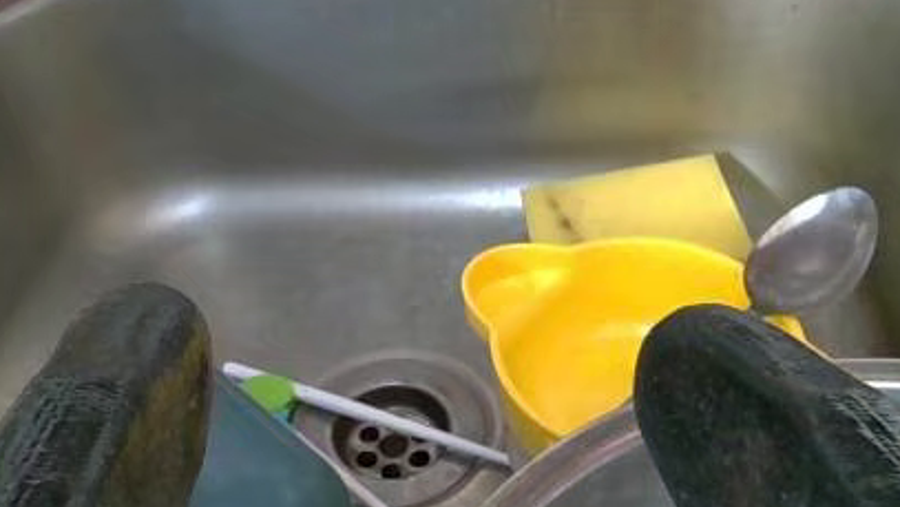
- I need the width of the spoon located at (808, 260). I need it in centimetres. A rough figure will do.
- 5 cm.
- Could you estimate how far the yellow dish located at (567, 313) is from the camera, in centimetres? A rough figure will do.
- 35 cm.
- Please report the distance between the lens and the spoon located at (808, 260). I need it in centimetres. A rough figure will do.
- 31 cm.
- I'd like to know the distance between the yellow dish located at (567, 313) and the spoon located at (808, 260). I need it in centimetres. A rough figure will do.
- 9 cm.
